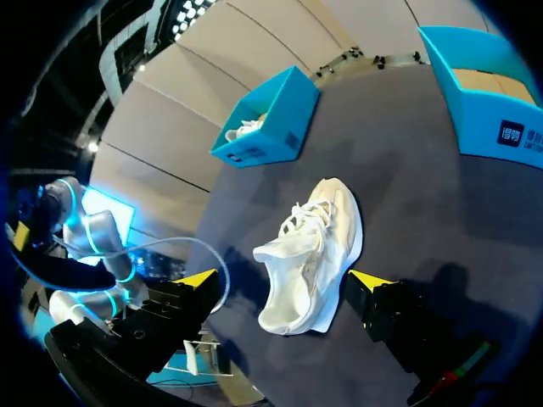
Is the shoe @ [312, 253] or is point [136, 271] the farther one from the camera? Point [136, 271].
